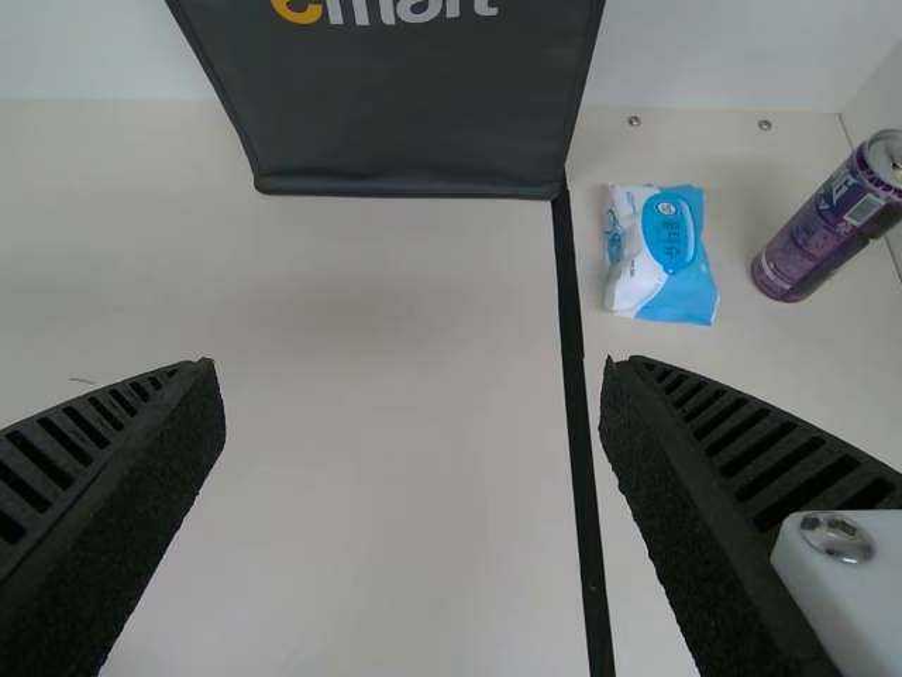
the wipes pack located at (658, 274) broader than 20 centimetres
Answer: No.
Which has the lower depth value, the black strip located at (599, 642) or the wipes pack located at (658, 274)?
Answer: The black strip.
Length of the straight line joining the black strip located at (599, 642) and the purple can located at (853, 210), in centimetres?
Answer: Roughly 35 centimetres.
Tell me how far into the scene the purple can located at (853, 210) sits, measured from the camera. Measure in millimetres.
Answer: Roughly 388 millimetres.
